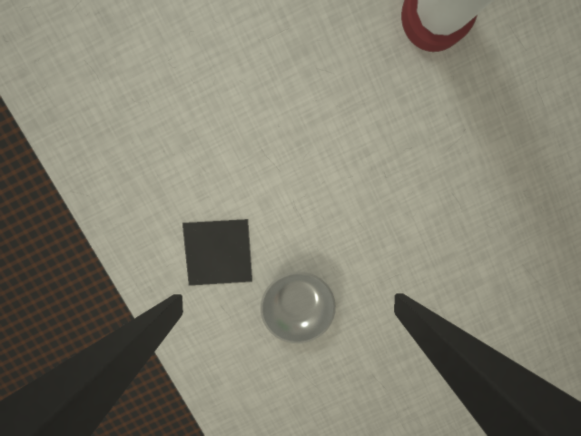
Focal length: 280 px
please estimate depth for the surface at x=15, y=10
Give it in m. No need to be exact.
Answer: 0.35 metres.
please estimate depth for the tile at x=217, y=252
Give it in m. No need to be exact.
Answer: 0.39 metres.
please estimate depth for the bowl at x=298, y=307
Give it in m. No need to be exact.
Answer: 0.41 metres.
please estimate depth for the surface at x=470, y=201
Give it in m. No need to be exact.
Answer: 0.40 metres.
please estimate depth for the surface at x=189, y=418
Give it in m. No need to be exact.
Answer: 1.41 metres.
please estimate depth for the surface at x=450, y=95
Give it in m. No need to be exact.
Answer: 0.38 metres.
